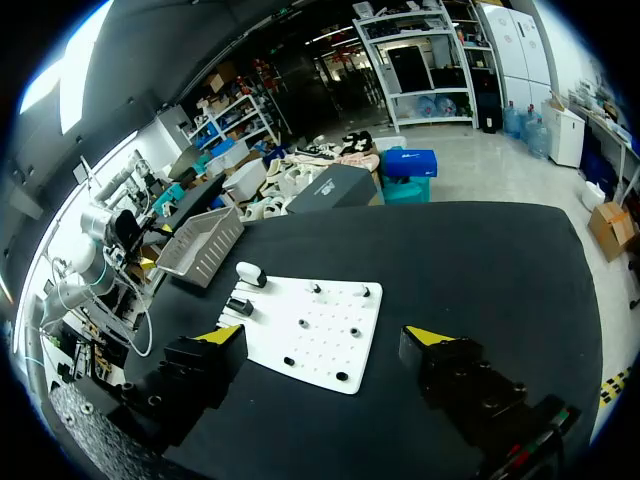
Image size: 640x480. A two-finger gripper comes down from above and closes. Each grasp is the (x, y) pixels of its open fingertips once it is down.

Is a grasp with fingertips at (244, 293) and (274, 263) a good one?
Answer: Yes

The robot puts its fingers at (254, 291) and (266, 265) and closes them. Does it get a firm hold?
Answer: Yes

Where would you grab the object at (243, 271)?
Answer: [[248, 288], [261, 266]]

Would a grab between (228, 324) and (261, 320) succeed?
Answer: No

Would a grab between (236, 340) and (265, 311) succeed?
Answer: No

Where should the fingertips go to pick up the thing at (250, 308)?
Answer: [[229, 309], [260, 306]]

